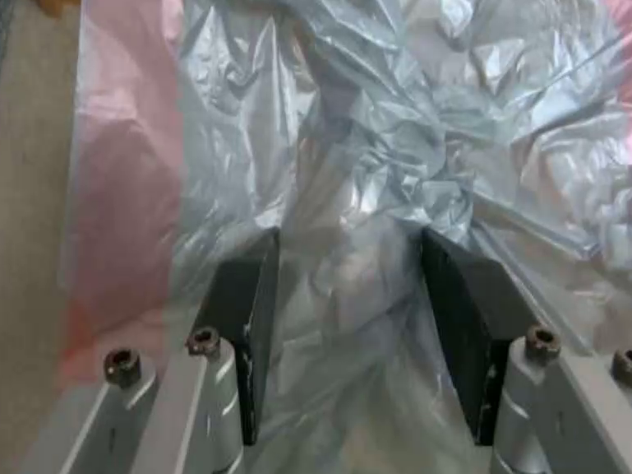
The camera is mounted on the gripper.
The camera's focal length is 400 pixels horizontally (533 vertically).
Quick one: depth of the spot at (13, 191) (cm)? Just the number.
36.1
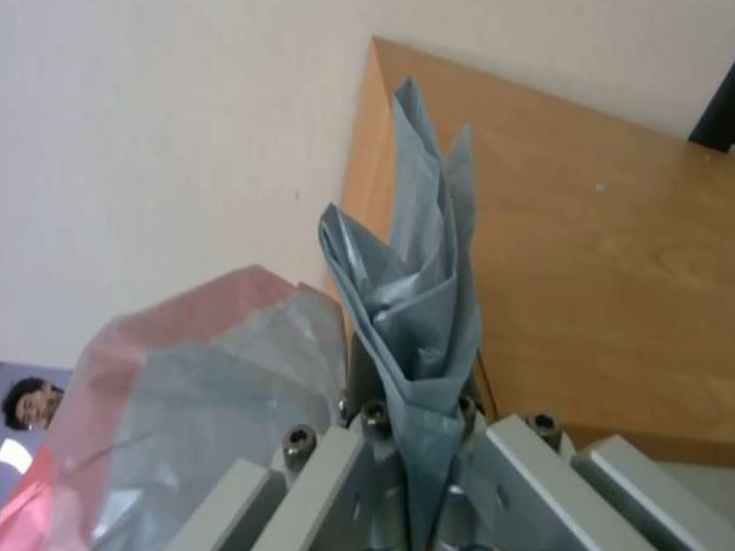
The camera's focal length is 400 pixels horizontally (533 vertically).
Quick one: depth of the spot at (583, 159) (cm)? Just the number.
32.5
